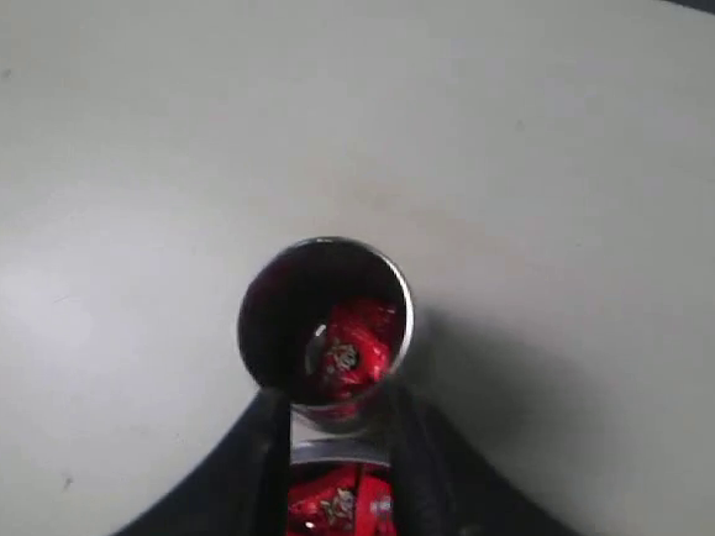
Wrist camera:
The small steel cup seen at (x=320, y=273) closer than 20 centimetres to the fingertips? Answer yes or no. yes
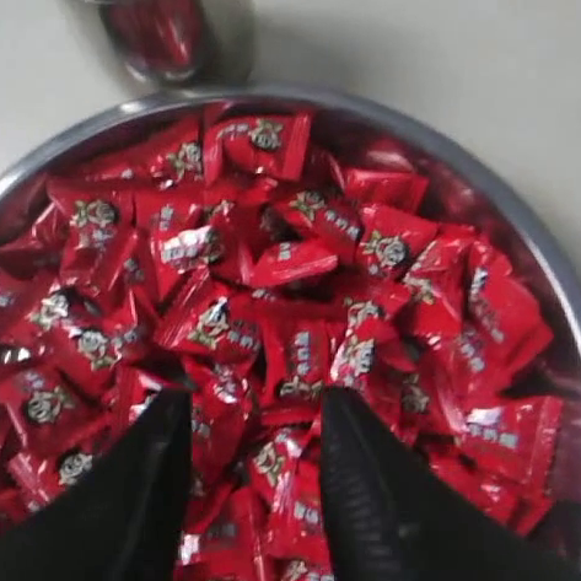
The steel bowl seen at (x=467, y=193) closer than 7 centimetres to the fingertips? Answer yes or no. no
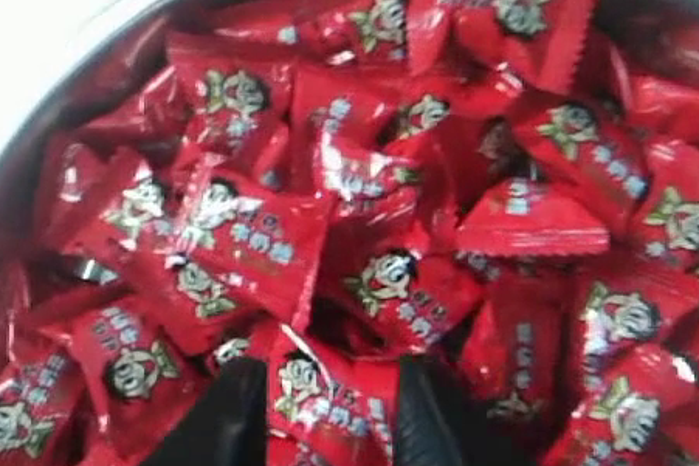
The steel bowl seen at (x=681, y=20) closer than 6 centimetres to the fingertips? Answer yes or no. no
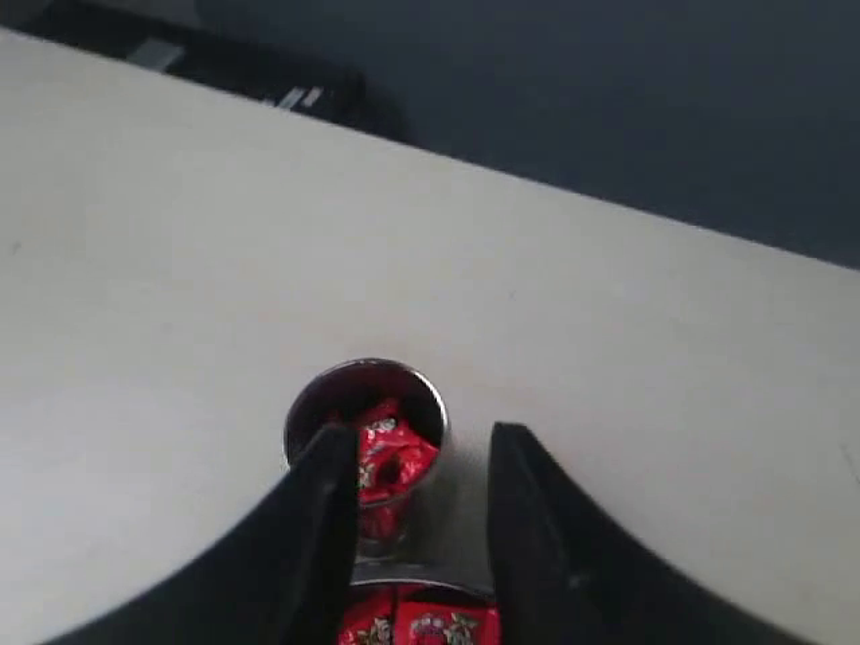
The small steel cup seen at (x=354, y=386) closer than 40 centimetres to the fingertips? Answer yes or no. yes
